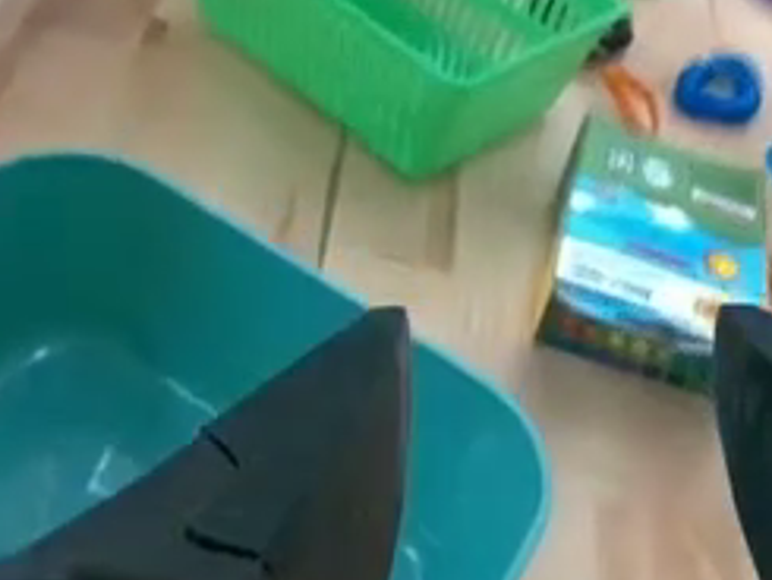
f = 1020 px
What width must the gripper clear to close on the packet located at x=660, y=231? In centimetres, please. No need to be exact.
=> About 7 centimetres across.
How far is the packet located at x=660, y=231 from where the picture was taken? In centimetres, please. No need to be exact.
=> The depth is 34 centimetres.
